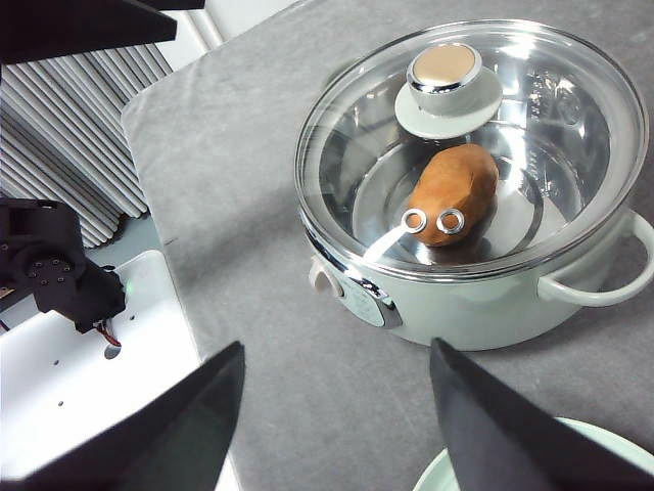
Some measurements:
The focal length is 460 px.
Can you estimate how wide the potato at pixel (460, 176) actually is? 5.9 cm.
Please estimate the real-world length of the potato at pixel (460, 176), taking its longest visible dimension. 9.0 cm.
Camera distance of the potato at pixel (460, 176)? 35.3 cm.
